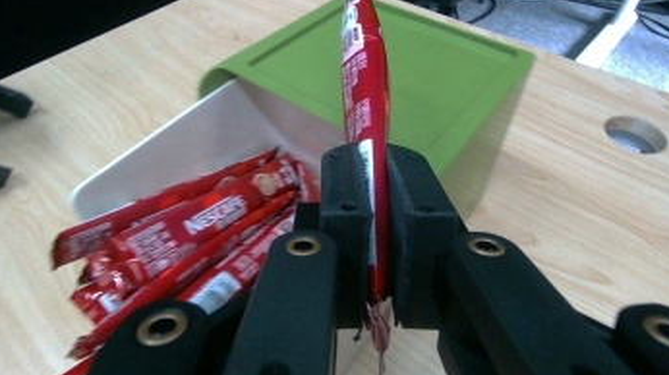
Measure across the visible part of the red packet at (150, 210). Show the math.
Real span ≈ 13.3 cm
Edge pixels: (53, 252), (270, 159)
Span in pixels = √((270 - 53)² + (252 - 159)²) = 236 px
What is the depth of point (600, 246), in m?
0.30
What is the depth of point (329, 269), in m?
0.07
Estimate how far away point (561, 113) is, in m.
0.40
